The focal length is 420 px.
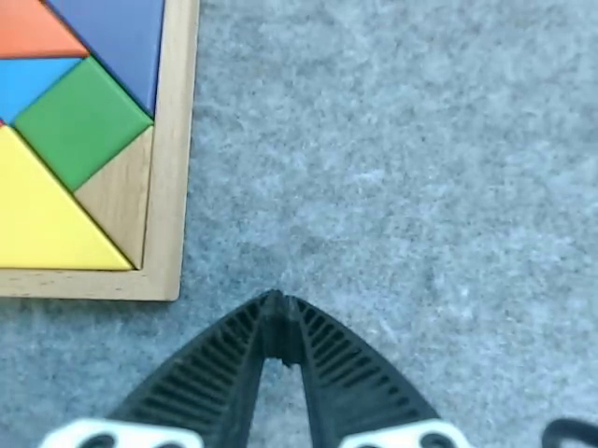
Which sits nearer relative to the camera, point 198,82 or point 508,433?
point 508,433

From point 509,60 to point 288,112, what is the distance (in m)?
0.080

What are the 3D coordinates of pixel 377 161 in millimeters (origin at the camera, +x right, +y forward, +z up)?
(23, 145, 22)

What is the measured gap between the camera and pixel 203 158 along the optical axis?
0.485ft

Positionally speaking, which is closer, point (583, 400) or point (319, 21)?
point (583, 400)

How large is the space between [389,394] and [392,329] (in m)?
0.048

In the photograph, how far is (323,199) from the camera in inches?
5.64

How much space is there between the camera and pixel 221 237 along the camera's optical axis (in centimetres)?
14.3

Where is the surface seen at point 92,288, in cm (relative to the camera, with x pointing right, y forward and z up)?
(-6.9, 13.4, -2.0)

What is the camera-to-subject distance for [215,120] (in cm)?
15.0

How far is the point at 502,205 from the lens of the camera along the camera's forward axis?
140 millimetres

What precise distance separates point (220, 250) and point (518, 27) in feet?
0.429

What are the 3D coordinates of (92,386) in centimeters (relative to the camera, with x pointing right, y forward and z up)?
(-7.0, 13.6, -5.2)

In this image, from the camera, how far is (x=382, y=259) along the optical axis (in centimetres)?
13.9

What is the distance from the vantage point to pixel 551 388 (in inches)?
5.15

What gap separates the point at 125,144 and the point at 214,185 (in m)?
0.031

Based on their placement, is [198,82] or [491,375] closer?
[491,375]

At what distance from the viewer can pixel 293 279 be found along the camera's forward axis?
0.139m

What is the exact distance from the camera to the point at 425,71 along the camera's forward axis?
149mm

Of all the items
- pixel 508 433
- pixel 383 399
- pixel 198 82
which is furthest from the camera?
pixel 198 82

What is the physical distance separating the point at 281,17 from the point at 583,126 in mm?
112

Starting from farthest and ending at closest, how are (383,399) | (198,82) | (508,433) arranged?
1. (198,82)
2. (508,433)
3. (383,399)

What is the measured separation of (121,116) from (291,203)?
64 millimetres
